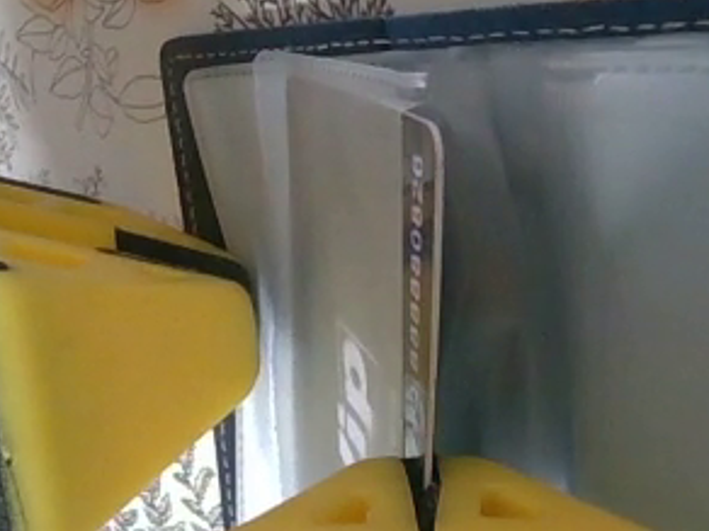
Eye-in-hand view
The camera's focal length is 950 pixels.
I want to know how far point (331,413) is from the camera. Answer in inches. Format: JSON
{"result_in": 5.4}
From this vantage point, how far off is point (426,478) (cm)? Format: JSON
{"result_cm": 8.8}
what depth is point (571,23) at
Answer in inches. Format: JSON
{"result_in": 3.7}
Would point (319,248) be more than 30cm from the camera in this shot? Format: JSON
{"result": false}
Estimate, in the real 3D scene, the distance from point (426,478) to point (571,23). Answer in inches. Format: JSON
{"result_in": 1.9}
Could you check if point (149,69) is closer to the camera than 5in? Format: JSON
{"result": false}
